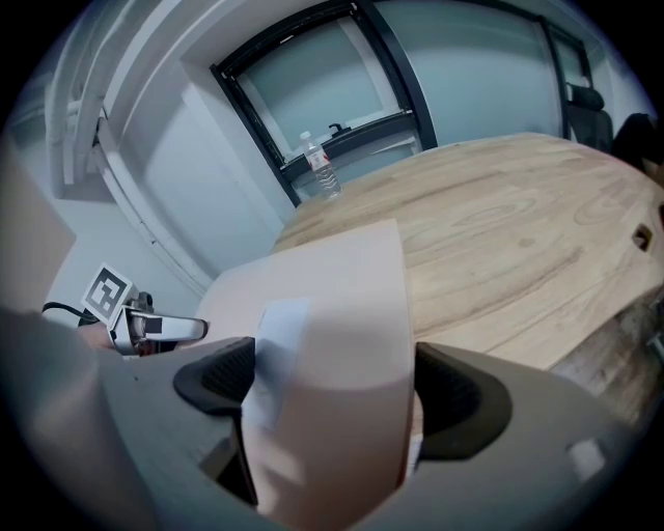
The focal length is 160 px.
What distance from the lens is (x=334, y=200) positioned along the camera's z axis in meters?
0.479

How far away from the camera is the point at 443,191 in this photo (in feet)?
0.795

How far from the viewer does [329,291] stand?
106mm

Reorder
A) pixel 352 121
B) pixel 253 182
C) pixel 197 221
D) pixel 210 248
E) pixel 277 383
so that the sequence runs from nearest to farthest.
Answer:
pixel 277 383 → pixel 253 182 → pixel 352 121 → pixel 197 221 → pixel 210 248

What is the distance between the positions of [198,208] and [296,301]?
3.626 feet

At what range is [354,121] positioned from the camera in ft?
2.418

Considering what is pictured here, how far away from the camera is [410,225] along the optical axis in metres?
0.216

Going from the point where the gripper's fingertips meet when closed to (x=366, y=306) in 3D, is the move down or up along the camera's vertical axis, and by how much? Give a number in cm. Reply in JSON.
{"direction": "up", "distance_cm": 2.8}

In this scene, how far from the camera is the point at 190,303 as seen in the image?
1.092 meters

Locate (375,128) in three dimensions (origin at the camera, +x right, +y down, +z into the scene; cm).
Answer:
(24.0, -78.4, 70.9)

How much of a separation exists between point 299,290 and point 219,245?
113.8cm

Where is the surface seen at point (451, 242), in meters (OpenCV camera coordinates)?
(0.141, -0.028, 0.159)

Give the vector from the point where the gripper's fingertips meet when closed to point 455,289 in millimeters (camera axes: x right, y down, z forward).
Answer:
(120, -31, 15)

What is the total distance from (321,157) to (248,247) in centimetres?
76.0

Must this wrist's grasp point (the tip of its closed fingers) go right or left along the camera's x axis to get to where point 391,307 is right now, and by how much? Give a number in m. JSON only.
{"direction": "right", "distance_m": 0.041}

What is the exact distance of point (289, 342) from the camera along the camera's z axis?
9.5 centimetres

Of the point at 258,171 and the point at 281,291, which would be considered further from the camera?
the point at 258,171

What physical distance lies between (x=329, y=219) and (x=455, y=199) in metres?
0.269

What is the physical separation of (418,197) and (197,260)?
148.1 cm

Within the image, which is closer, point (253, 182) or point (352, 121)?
point (253, 182)

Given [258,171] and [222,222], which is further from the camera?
[222,222]

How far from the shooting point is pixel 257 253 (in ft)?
3.214

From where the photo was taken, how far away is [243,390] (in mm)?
71

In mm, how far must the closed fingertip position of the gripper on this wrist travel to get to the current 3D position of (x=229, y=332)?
82

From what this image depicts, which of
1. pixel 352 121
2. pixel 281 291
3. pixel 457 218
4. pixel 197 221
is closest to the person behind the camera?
pixel 281 291

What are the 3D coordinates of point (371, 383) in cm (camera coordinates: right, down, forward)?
(1.9, 5.7, 6.4)

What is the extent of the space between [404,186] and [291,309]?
14.66 inches
